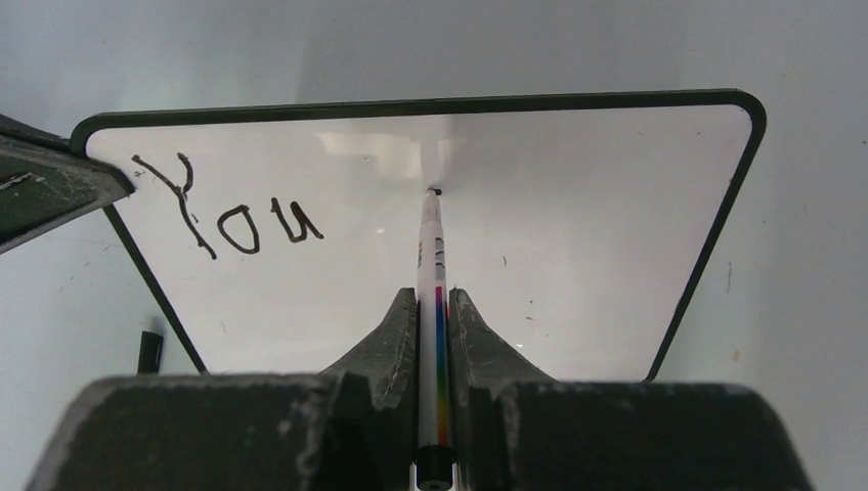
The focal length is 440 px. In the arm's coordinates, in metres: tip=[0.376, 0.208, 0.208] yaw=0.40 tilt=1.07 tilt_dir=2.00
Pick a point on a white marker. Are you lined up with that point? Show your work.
White marker: at (430, 247)
Spot straight below the gripper: (436, 298)
Offset right in the image ≈ -0.004 m
Offset up in the image ≈ 0.020 m
Image right, in the arm's axes = (cos(yaw), sin(yaw)) = (cos(0.40), sin(0.40)) = (0.921, 0.389)
Image up, in the arm's axes = (-sin(yaw), cos(yaw)) = (-0.389, 0.921)
Move = offset right × image right + offset up × image up = -0.004 × (0.921, 0.389) + 0.020 × (-0.389, 0.921) = (-0.011, 0.017) m
Goal = tip + move = (0.376, 0.208) + (-0.011, 0.017) = (0.365, 0.225) m
Length of the move = √((-0.011)² + 0.017²) = 0.02025 m
Lined up (within 0.02 m)? 0.02025 ≥ 0.02, so no
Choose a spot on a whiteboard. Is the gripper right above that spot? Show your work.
Whiteboard: at (573, 235)
Spot straight below the gripper: (436, 298)
Offset right in the image ≈ 0.064 m
Offset up in the image ≈ 0.035 m
Image right, in the arm's axes = (cos(yaw), sin(yaw)) = (cos(0.40), sin(0.40)) = (0.921, 0.389)
Image up, in the arm's axes = (-sin(yaw), cos(yaw)) = (-0.389, 0.921)
Move = offset right × image right + offset up × image up = 0.064 × (0.921, 0.389) + 0.035 × (-0.389, 0.921) = (0.045, 0.057) m
Goal = tip + move = (0.376, 0.208) + (0.045, 0.057) = (0.421, 0.265) m
Length of the move = √(0.045² + 0.057²) = 0.073 m
Lined up (within 0.02 m)? 0.073 ≥ 0.02, so no
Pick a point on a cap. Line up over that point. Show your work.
Cap: at (149, 351)
Spot straight below the gripper: (436, 298)
Offset right in the image ≈ -0.228 m
Offset up in the image ≈ -0.028 m
Image right, in the arm's axes = (cos(yaw), sin(yaw)) = (cos(0.40), sin(0.40)) = (0.921, 0.389)
Image up, in the arm's axes = (-sin(yaw), cos(yaw)) = (-0.389, 0.921)
Move = offset right × image right + offset up × image up = -0.228 × (0.921, 0.389) + (-0.028) × (-0.389, 0.921) = (-0.199, -0.114) m
Goal = tip + move = (0.376, 0.208) + (-0.199, -0.114) = (0.177, 0.094) m
Length of the move = √((-0.199)² + (-0.114)²) = 0.229 m
Lined up to begin with (within 0.02 m)? 0.229 ≥ 0.02, so no
